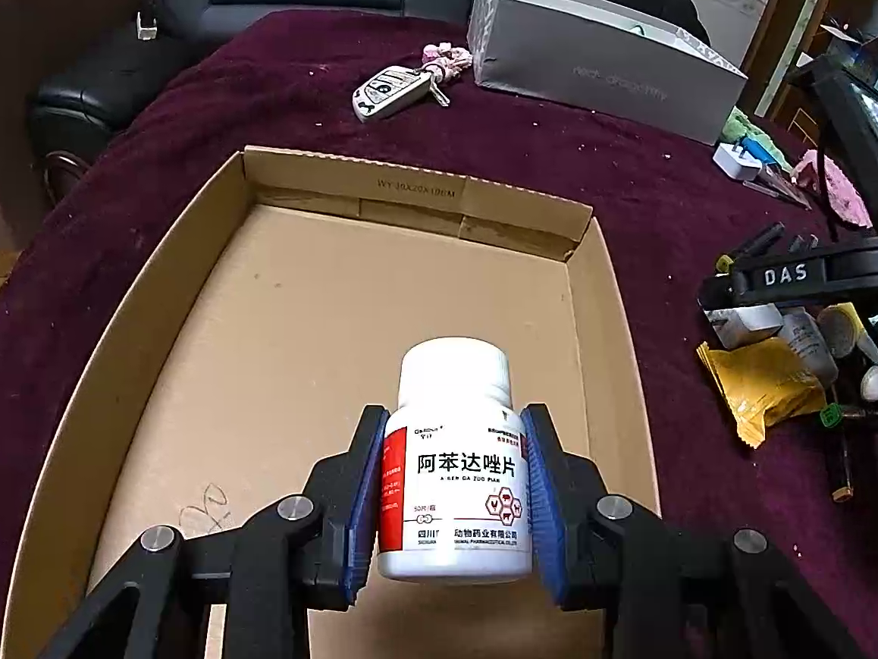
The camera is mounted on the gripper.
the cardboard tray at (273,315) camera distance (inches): 8.0
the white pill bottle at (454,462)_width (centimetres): 3.1
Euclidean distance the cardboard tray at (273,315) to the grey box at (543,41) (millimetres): 340
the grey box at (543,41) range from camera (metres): 0.371
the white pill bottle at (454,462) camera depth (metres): 0.090
